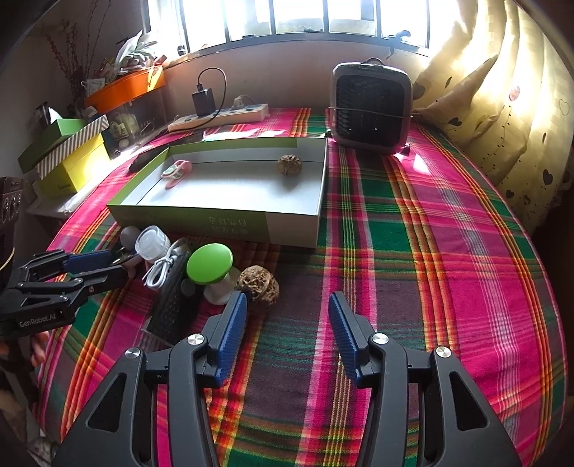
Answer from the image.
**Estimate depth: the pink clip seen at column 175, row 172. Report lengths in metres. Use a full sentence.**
The pink clip seen at column 175, row 172 sits 0.258 metres from the camera.

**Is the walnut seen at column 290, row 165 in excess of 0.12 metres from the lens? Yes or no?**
yes

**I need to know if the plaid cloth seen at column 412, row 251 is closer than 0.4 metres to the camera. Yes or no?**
yes

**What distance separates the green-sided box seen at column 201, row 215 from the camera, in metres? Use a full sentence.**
The range from the camera to the green-sided box seen at column 201, row 215 is 0.173 metres.

